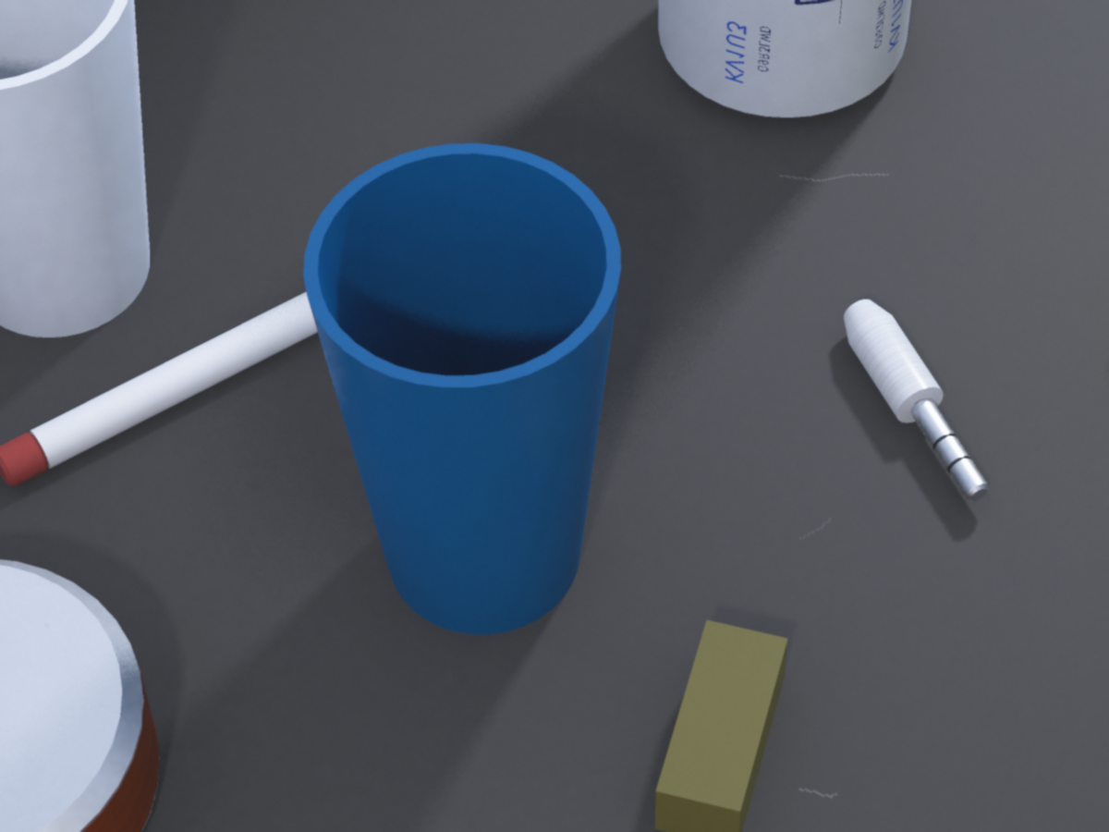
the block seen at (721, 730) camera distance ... 60.6 centimeters.
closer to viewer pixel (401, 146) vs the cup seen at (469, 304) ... The cup seen at (469, 304).
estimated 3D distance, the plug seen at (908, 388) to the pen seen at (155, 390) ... 18.8 centimeters.
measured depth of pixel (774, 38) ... 70.9 centimeters.
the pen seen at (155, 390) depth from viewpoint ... 67.7 centimeters.
